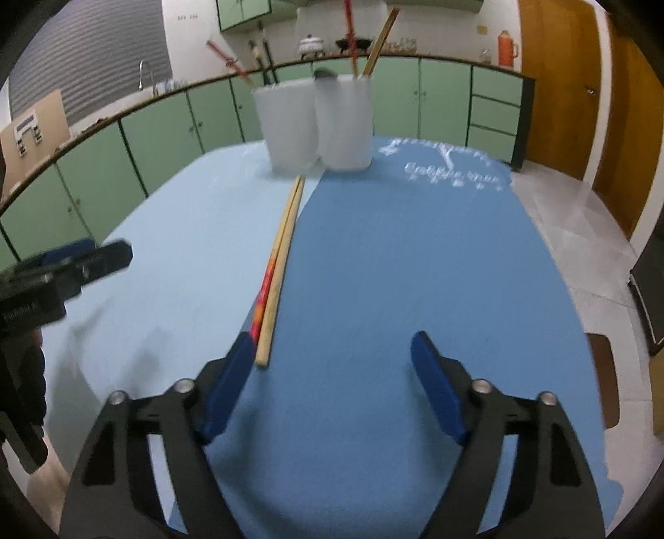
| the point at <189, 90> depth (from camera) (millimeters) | 1112 |
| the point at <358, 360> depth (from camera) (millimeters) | 133 |
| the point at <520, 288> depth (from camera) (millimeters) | 153 |
